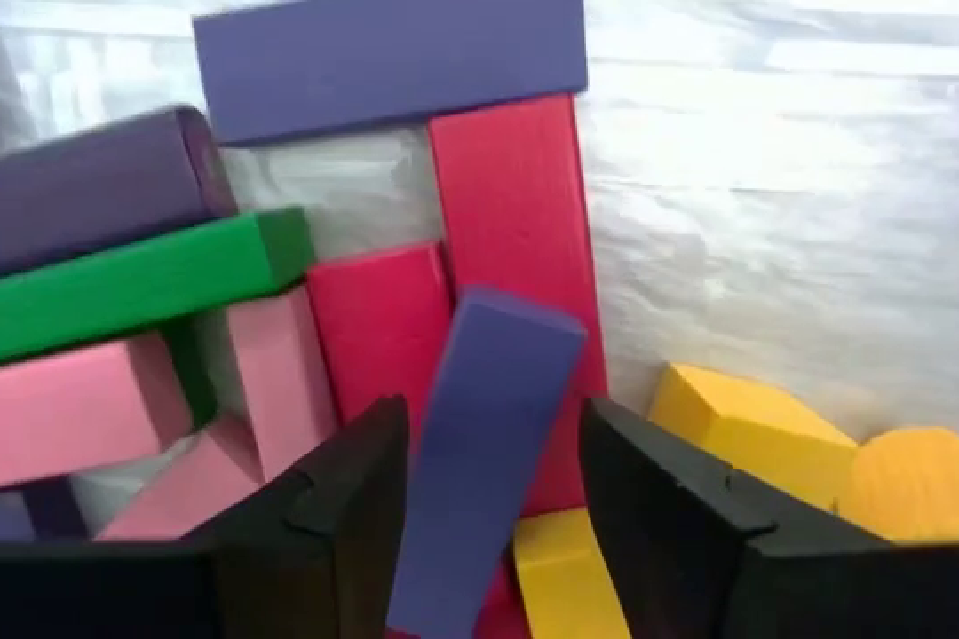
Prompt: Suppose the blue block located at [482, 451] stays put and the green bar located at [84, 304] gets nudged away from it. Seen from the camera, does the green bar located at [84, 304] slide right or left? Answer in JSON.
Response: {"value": "left"}

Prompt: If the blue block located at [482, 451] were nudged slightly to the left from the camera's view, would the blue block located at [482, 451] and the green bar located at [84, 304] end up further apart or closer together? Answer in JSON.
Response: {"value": "closer together"}

